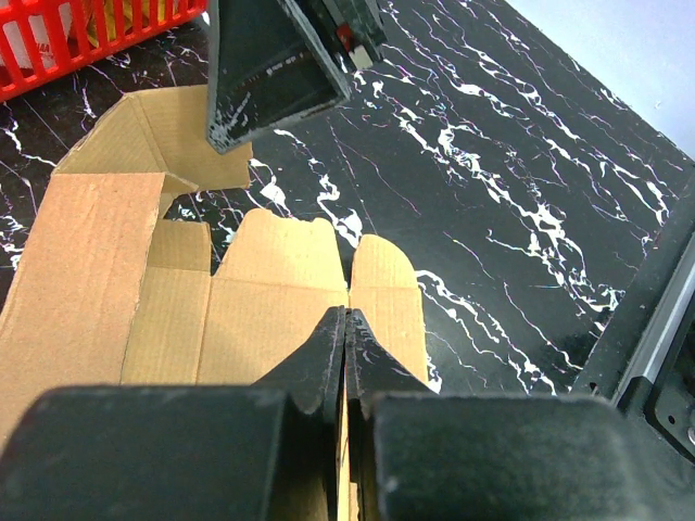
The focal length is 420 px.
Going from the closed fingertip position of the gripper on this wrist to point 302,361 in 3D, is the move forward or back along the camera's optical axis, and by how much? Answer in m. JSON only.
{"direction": "back", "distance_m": 0.056}

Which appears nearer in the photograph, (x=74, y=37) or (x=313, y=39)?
(x=313, y=39)

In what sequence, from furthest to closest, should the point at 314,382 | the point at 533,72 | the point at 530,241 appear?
the point at 533,72 → the point at 530,241 → the point at 314,382

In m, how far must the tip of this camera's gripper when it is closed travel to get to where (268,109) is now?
0.109

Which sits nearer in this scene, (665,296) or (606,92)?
(665,296)

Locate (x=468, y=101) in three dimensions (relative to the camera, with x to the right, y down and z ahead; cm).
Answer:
(11.8, -16.1, 41.5)

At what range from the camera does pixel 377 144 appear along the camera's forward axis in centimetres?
35.6

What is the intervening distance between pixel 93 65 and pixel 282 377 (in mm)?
333

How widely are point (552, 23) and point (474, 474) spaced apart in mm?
631

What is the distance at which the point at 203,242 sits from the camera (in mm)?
270

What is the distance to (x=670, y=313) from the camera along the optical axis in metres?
0.366

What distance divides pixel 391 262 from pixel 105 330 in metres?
0.198

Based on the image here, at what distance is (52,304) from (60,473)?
15.5cm

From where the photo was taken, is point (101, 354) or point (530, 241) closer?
point (101, 354)

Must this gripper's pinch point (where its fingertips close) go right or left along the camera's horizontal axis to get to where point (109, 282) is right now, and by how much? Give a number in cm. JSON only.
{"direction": "left", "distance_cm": 8.9}

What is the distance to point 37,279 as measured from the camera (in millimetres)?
159

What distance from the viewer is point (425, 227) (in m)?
0.334

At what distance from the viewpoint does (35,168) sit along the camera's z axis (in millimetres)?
266

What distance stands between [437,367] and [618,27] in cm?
49.6

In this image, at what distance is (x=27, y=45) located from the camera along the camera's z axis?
25.1cm

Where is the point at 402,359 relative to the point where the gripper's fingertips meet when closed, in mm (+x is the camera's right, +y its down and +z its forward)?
(36, 41, 118)

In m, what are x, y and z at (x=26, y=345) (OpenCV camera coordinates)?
(-0.116, 0.029, 0.150)

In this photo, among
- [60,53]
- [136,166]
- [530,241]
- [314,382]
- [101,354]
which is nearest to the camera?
[314,382]

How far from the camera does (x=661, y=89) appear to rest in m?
0.515

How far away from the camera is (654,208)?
42.9cm

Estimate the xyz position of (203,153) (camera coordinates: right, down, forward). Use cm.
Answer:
(-8.6, -6.6, 25.1)

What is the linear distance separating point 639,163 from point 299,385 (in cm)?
51.2
